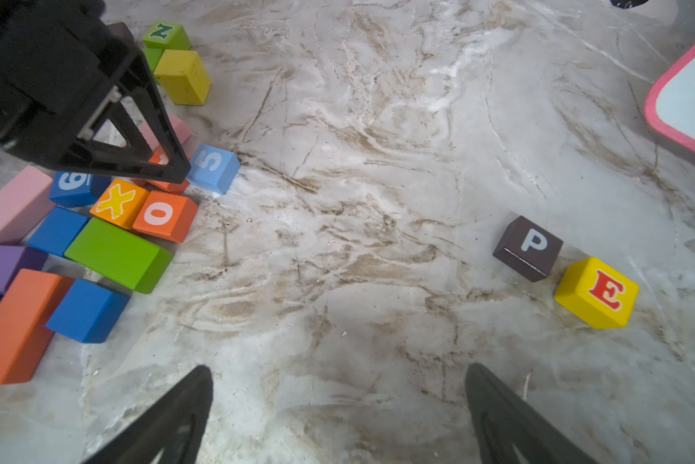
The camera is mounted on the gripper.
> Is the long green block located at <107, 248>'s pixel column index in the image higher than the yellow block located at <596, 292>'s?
no
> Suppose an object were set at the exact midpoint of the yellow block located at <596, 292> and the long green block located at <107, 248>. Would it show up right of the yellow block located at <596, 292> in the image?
no
